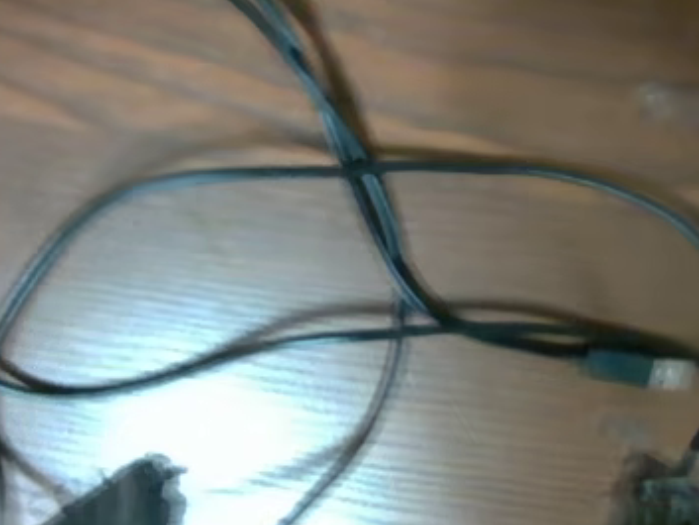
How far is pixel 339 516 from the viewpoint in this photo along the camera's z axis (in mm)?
268

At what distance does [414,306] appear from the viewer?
0.828ft

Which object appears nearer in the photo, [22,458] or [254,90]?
[254,90]

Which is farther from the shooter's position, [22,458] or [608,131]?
[22,458]

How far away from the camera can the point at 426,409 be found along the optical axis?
0.851ft

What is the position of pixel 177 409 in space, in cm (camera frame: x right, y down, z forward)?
(-7.0, 6.0, 26.2)

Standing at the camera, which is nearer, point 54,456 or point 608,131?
point 608,131

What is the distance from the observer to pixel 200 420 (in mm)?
263

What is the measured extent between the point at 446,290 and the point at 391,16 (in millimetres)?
104

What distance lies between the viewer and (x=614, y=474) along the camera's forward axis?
261 millimetres

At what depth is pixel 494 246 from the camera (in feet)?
0.81

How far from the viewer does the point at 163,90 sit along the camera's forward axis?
0.24m

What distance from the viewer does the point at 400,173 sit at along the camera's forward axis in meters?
0.24

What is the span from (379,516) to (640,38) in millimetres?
215

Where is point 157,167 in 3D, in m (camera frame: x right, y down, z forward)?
(-0.072, -0.036, 0.248)

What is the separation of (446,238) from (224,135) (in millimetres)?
92

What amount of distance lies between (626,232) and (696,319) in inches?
1.84

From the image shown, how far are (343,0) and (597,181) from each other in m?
0.12

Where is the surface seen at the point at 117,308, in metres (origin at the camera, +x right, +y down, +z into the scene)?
(-0.091, 0.018, 0.257)

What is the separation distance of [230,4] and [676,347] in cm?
21.7

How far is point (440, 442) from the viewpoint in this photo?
261mm
